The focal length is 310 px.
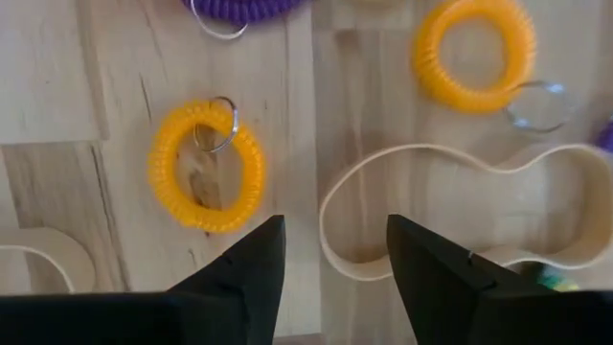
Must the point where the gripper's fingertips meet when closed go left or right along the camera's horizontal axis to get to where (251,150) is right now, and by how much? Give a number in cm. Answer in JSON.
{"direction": "left", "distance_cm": 3.6}

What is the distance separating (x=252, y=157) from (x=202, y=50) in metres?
0.048

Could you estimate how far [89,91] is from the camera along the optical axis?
12.6 centimetres

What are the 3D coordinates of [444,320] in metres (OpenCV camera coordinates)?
(0.030, 0.034, 0.070)

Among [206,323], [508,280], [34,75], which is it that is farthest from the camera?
[34,75]

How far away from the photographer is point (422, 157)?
141 mm

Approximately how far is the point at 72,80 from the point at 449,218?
0.574ft

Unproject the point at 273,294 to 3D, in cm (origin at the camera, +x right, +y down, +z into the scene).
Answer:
(-1.1, 3.3, 8.4)

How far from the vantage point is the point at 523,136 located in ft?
0.469

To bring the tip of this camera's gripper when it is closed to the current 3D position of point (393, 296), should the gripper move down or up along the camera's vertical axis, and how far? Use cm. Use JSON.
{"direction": "down", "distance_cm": 4.3}

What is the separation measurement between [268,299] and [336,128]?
0.081 m

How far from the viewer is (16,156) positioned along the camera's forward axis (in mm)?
128

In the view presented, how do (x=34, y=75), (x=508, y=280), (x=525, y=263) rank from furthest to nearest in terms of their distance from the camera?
(x=525, y=263) > (x=34, y=75) > (x=508, y=280)

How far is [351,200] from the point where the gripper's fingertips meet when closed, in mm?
34

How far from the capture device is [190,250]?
141mm

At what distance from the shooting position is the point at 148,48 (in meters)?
0.125

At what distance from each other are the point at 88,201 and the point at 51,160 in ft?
0.073

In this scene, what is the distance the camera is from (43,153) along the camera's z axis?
12.9 centimetres

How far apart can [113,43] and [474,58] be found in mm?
151

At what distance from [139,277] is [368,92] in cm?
13.3

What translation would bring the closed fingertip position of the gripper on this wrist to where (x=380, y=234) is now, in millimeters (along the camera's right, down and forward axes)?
(21, 11, 37)

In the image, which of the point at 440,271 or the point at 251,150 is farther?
the point at 251,150

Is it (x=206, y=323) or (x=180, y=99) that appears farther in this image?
(x=180, y=99)

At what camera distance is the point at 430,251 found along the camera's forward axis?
7.6 cm

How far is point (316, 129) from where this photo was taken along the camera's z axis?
0.136 meters

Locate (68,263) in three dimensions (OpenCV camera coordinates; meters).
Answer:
(-0.106, 0.039, 0.132)
